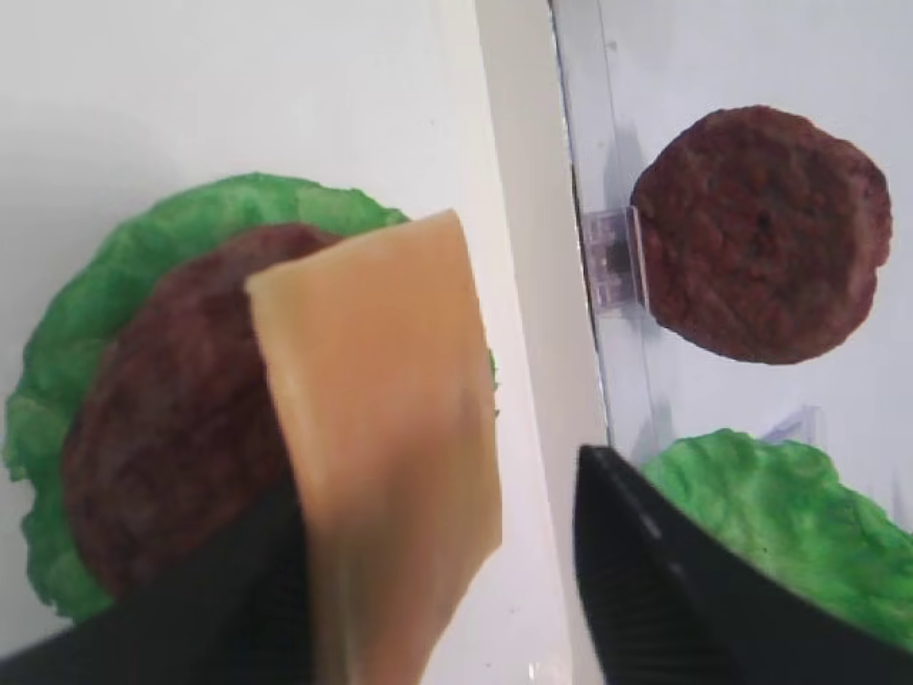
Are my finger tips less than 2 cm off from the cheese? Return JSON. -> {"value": false}
